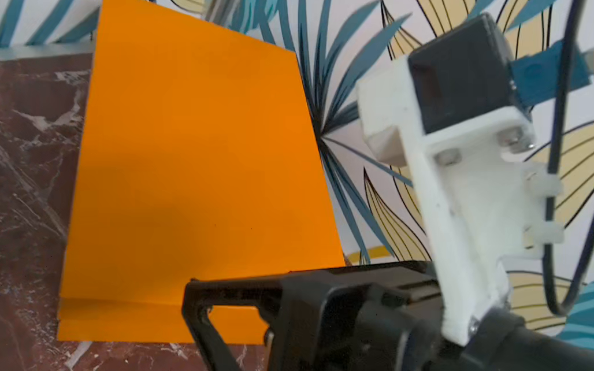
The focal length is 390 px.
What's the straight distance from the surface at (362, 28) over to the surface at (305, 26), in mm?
Approximately 93 millimeters

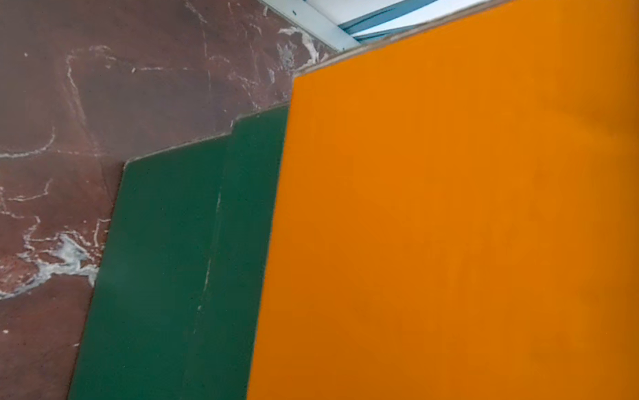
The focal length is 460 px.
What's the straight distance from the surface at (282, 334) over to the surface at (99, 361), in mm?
Approximately 114 millimeters

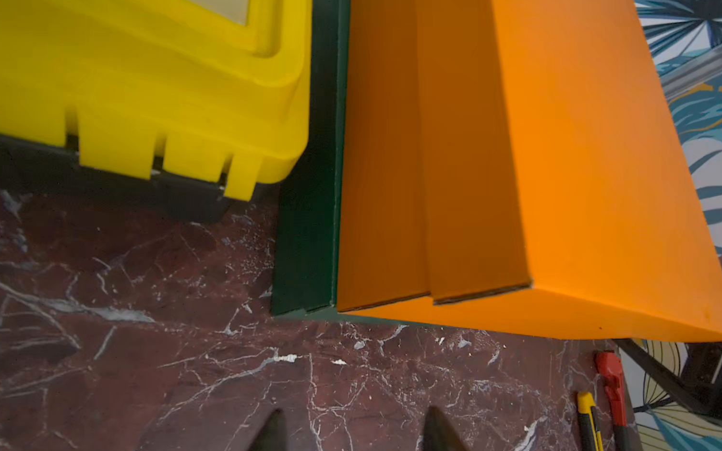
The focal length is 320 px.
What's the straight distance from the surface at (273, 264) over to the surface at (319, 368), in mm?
Approximately 100 millimeters

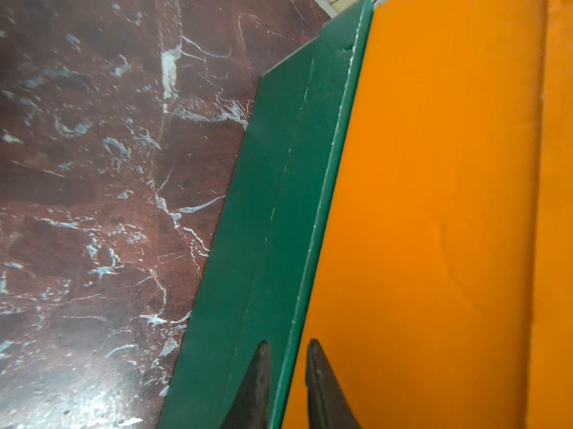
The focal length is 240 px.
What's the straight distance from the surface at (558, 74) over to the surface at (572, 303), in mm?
Approximately 70 millimeters

